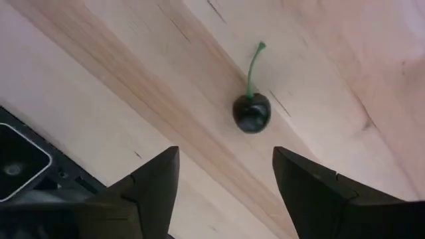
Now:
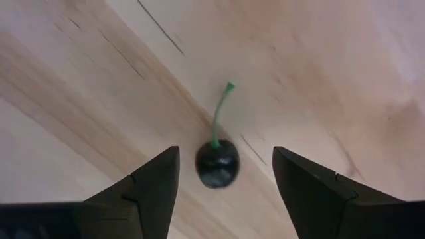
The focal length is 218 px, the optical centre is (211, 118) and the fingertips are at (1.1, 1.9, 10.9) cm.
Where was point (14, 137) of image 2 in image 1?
[83, 95]
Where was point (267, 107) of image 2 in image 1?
[293, 66]
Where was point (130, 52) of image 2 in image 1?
[180, 20]
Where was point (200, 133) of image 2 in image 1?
[235, 88]
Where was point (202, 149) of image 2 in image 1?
[238, 100]
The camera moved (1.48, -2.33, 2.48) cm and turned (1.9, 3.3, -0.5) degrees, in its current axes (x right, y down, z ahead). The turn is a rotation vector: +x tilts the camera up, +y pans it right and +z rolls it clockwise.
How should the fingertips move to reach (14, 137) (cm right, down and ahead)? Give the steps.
Same point in image 1: (83, 95)
Lens distortion: small
Corrected for the turn = (83, 95) rotated by (-1.9, -3.3, 0.5) degrees = (66, 100)
Shift in x = 66 - 14 = 52 px
Pixels from centre = 66 - 211 = -145 px
Depth = (focal length * move right - pixels from centre * move ahead) / shift = (218 * 1.48 - (-145) * 2.48) / 52 = (322.64 - (-359.6)) / 52 = 682.24 / 52 = 13.1 cm
Right of the camera ≈ -12.0 cm
Down from the camera ≈ 1.2 cm
From the fingertips = (right, down, depth) - fingertips = (-12.0, 1.2, 13.1) - (1.1, 1.9, 10.9) = (-13.1, -0.7, 2.2) cm
Would the fingertips close on that exact spot? no
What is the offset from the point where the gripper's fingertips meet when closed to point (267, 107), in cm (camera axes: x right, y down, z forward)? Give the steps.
Same point in image 1: (293, 66)
Lens distortion: small
Corrected for the turn = (293, 66) rotated by (-1.9, -3.3, 0.5) degrees = (279, 75)
Shift in y = 75 - 107 = -32 px
Pixels from centre = 75 - 118 = -43 px
Depth = (focal length * move down - pixels from centre * move ahead) / shift = (218 * (-2.33) - (-43) * 2.48) / (-32) = (-507.94 - (-106.64)) / (-32) = -401.3 / (-32) = 12.5 cm
Right of the camera = (x - centre x) * depth / focal length = (267 - 211) * 12.5 / 218 = 3.2 cm
Down from the camera = (y - centre y) * depth / focal length = (107 - 118) * 12.5 / 218 = -0.6 cm
From the fingertips = (right, down, depth) - fingertips = (3.2, -0.6, 12.5) - (1.1, 1.9, 10.9) = (2.1, -2.5, 1.6) cm
Would the fingertips close on that exact spot? no
